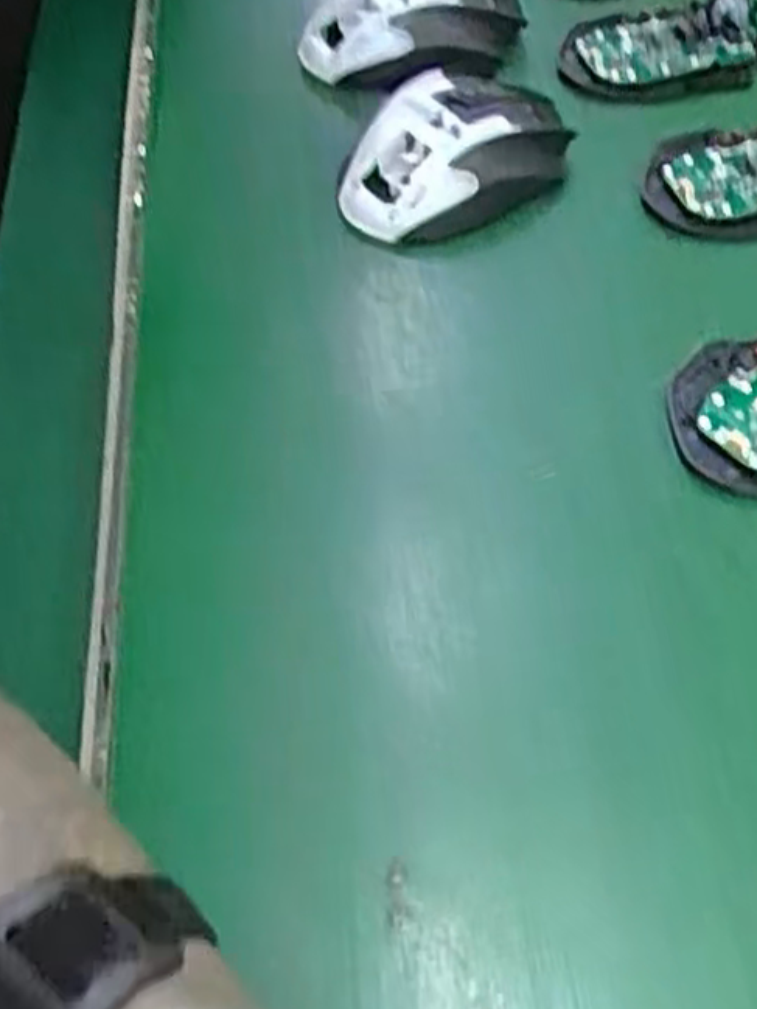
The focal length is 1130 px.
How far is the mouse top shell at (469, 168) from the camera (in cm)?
50.5
